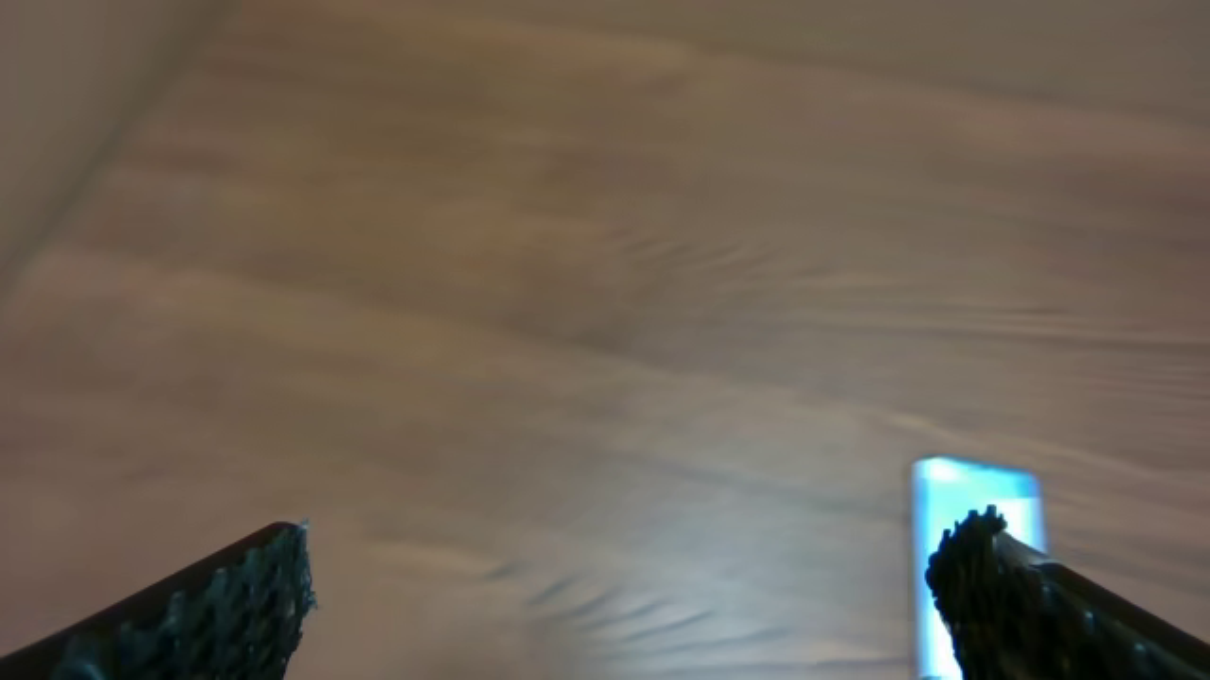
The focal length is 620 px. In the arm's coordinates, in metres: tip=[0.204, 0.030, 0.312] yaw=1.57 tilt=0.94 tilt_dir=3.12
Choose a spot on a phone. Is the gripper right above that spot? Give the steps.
Phone: pixel (959, 484)
Spot straight below the gripper: (590, 634)
Error right in the picture ≈ 0.253 m
Error up in the picture ≈ 0.094 m
Picture right, in the arm's axes = (cos(yaw), sin(yaw)) = (cos(1.57), sin(1.57)) = (0.001, 1.000)
Picture up, in the arm's axes = (-sin(yaw), cos(yaw)) = (-1.000, 0.001)
Move = error right · picture right + error up · picture up = 0.253 · (0.001, 1.000) + 0.094 · (-1.000, 0.001) = (-0.094, 0.253) m
New position = tip + move = (0.204, 0.030) + (-0.094, 0.253) = (0.110, 0.283) m
Length of the move = √((-0.094)² + 0.253²) = 0.270 m
Lined up (within 0.02 m)? 0.270 ≥ 0.02, so no
